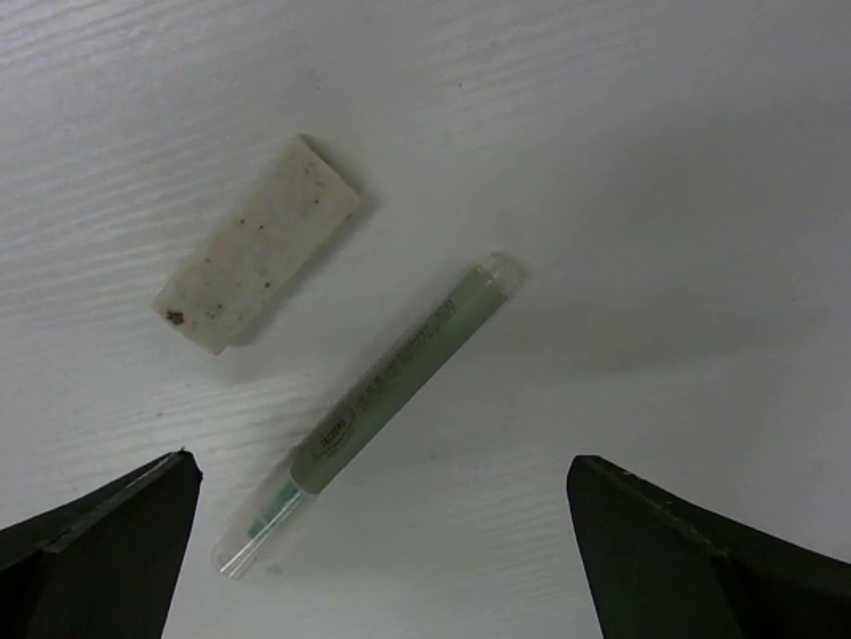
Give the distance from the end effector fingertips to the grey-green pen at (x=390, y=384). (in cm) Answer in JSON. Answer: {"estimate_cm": 2.5}
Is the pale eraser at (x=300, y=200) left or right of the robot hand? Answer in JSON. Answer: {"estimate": "left"}
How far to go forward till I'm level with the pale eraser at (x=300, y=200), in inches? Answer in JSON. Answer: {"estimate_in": 1.6}
